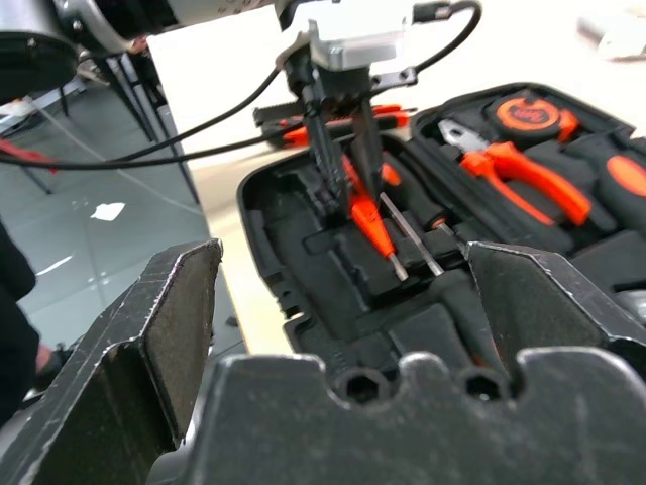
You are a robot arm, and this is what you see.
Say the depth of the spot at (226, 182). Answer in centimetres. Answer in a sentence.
The distance from the camera to the spot at (226, 182) is 34.6 centimetres.
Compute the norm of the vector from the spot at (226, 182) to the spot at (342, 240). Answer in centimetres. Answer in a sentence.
Measured point to point, the spot at (226, 182) and the spot at (342, 240) are 13.9 centimetres apart.
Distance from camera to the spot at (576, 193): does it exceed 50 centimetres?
Nope
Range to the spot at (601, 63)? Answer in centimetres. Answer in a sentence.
The distance between the lens and the spot at (601, 63) is 40.1 centimetres.
